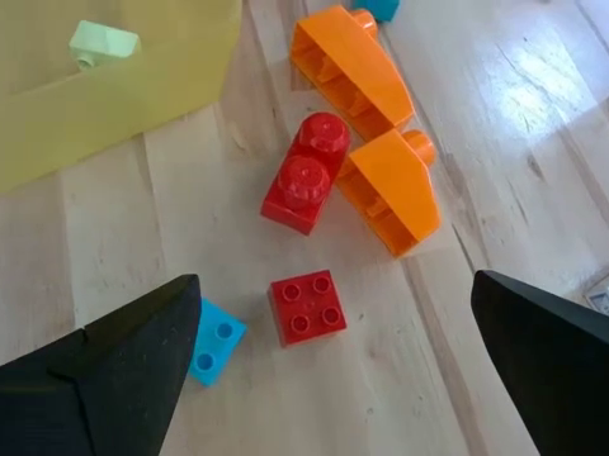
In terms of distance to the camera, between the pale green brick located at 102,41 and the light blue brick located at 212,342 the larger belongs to the pale green brick.
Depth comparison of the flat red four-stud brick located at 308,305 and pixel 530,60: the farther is pixel 530,60.
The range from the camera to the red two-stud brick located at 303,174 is 215 mm.
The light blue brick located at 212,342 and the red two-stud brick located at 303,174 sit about 94 mm from each other.
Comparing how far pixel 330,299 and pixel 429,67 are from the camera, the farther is pixel 429,67.
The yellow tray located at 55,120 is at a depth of 193 mm.
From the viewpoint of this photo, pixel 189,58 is 211 mm away.
